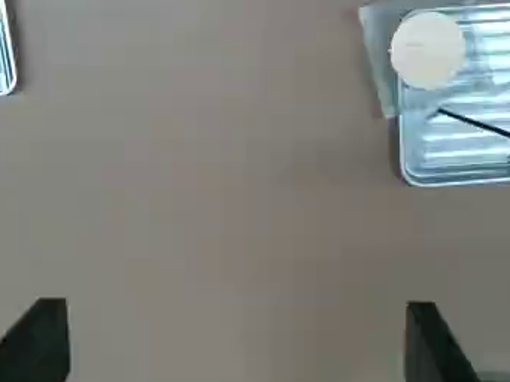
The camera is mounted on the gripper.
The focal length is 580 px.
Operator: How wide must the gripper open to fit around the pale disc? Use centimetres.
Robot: 8.5 centimeters
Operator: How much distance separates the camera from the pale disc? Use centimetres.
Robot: Approximately 62.5 centimeters.
